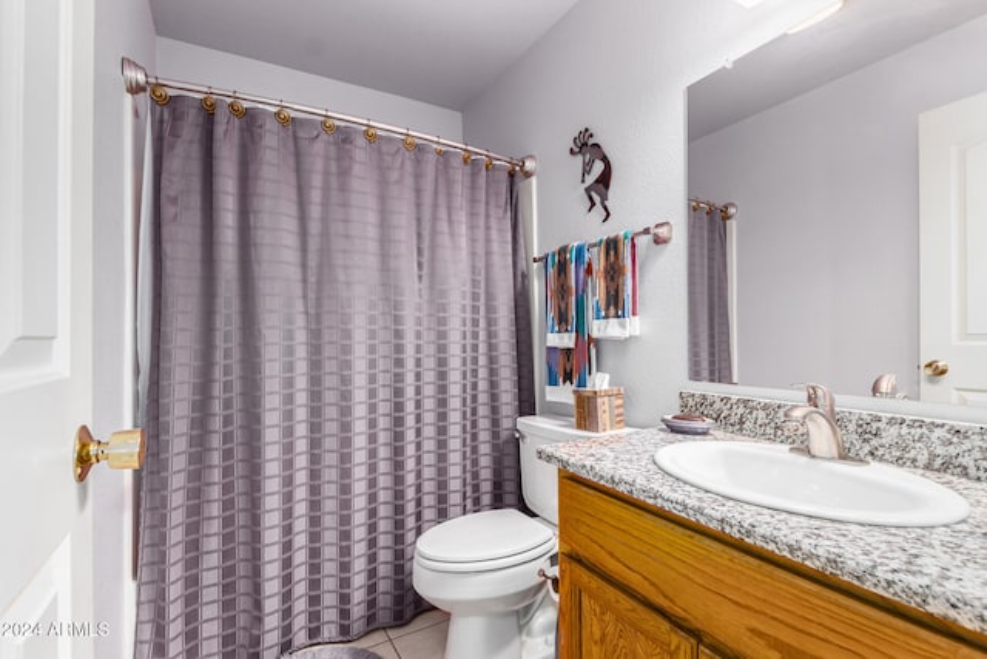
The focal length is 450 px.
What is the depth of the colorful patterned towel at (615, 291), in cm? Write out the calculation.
Edge pixels: (615, 234), (615, 339)
True size: about 35.9 cm
Size in the image = 339 - 234 = 105 px
Distance from the camera = focal length * true size / size in the image = 450 * 35.9 / 105 = 153.9 cm
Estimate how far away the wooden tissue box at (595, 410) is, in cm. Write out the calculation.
Edge pixels: (574, 410), (624, 410)
True size: about 16.5 cm
Size in the image = 624 - 574 = 50 px
Distance from the camera = focal length * true size / size in the image = 450 * 16.5 / 50 = 148.5 cm
